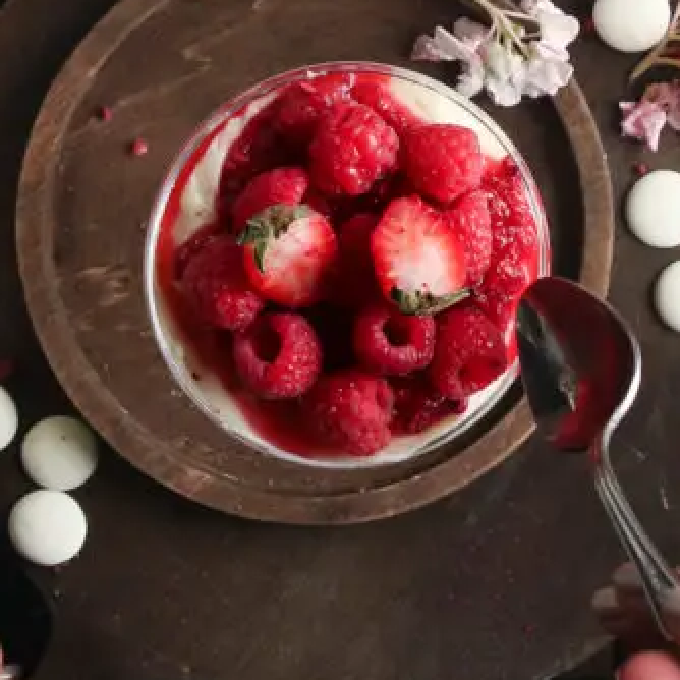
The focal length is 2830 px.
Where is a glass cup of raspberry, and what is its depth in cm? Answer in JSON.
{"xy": [332, 259], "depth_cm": 66.7}
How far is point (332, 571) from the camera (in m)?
0.712
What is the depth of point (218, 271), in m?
0.667
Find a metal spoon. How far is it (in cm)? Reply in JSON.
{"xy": [587, 426], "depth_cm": 67.2}
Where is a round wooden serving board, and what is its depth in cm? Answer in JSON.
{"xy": [385, 573], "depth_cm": 71.3}
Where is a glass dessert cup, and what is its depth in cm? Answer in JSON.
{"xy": [198, 216], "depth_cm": 68.1}
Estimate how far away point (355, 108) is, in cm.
66.3
